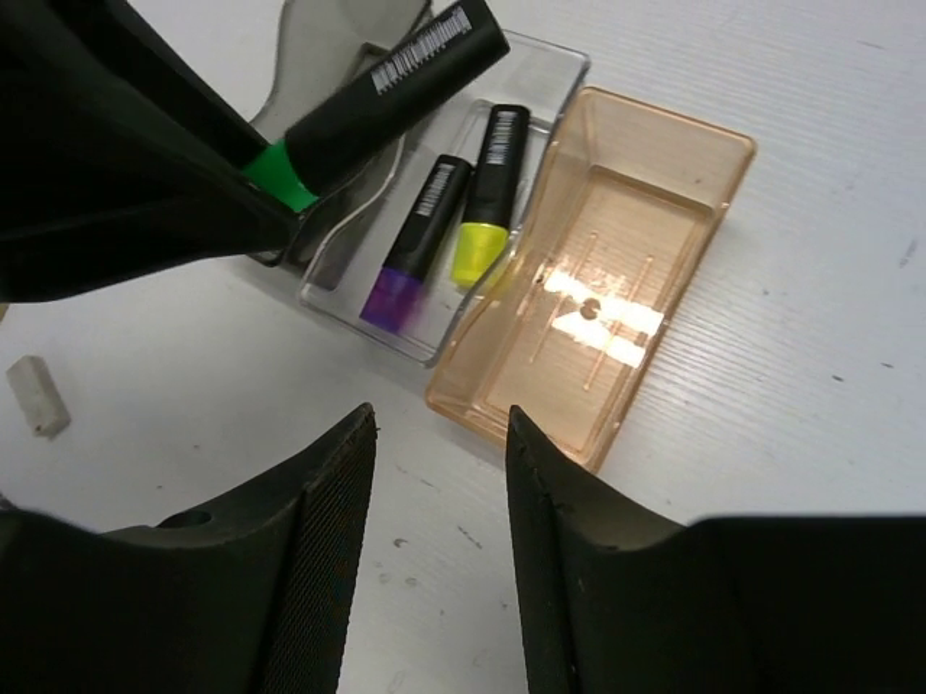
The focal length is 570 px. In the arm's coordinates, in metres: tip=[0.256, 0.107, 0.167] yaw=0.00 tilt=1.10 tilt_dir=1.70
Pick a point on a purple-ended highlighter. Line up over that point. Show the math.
Purple-ended highlighter: pixel (397, 292)
Going straight down, the gripper lands at: (525, 442)
Gap right in the picture ~ -0.066 m
Gap up in the picture ~ 0.080 m
Picture right, in the arm's axes = (cos(yaw), sin(yaw)) = (cos(0.00), sin(0.00)) = (1.000, 0.000)
Picture up, in the arm's axes = (-sin(yaw), cos(yaw)) = (0.000, 1.000)
Move = gap right * picture right + gap up * picture up = -0.066 * (1.000, 0.000) + 0.080 * (0.000, 1.000) = (-0.066, 0.080) m
Goal = tip + move = (0.256, 0.107) + (-0.066, 0.080) = (0.190, 0.187) m
Distance to move = sqrt((-0.066)**2 + 0.080**2) = 0.104 m
Lined up before moving (within 0.02 m)? 0.104 >= 0.02, so no
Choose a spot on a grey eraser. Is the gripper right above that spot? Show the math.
Grey eraser: pixel (39, 401)
Going straight down, the gripper lands at: (525, 442)
Gap right in the picture ~ -0.318 m
Gap up in the picture ~ 0.026 m
Picture right, in the arm's axes = (cos(yaw), sin(yaw)) = (cos(0.00), sin(0.00)) = (1.000, 0.000)
Picture up, in the arm's axes = (-sin(yaw), cos(yaw)) = (0.000, 1.000)
Move = gap right * picture right + gap up * picture up = -0.318 * (1.000, 0.000) + 0.026 * (0.000, 1.000) = (-0.318, 0.026) m
Goal = tip + move = (0.256, 0.107) + (-0.318, 0.026) = (-0.062, 0.133) m
Distance to move = sqrt((-0.318)**2 + 0.026**2) = 0.319 m
Lined up (within 0.02 m)? 0.319 >= 0.02, so no
